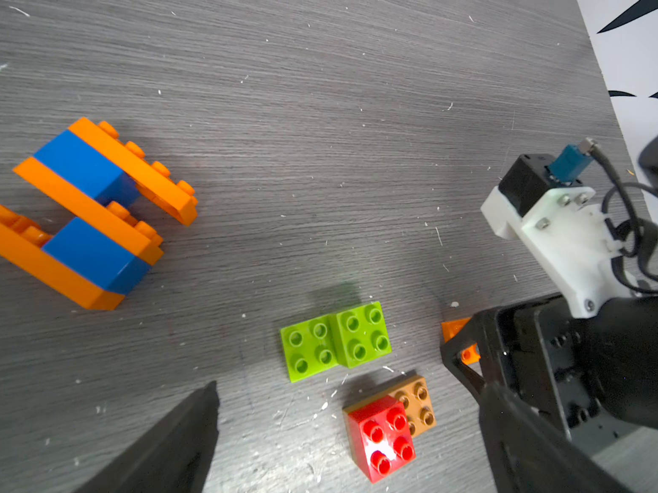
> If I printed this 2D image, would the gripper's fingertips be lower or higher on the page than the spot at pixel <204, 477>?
Higher
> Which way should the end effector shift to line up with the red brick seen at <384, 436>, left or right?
Right
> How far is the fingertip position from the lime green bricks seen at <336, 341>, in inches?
3.4 in
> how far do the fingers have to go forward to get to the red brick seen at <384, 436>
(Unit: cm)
4.1 cm
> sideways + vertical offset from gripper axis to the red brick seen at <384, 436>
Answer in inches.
Right 1.0 in; down 3.3 in
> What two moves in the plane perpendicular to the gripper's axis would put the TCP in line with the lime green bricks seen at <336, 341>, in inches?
Left 0.2 in; down 1.8 in
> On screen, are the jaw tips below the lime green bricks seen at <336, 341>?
Yes
